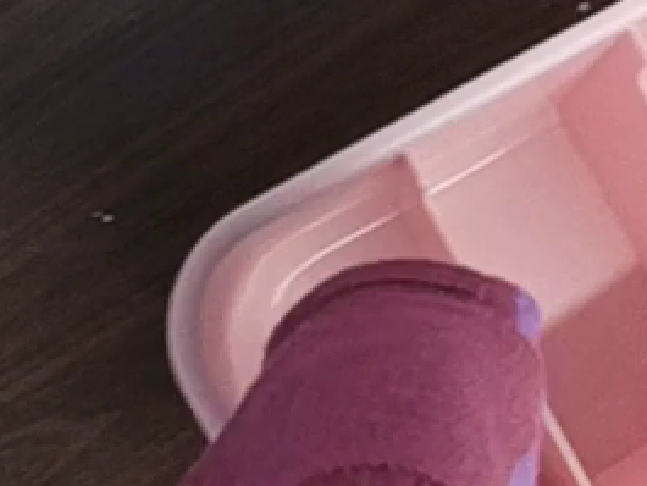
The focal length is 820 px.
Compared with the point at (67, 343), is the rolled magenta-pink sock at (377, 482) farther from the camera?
No

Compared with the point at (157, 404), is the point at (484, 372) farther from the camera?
No

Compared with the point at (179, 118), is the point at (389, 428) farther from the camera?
No

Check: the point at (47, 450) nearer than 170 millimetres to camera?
No

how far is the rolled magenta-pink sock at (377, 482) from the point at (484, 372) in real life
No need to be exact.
29 millimetres

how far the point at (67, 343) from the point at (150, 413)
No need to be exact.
34 millimetres

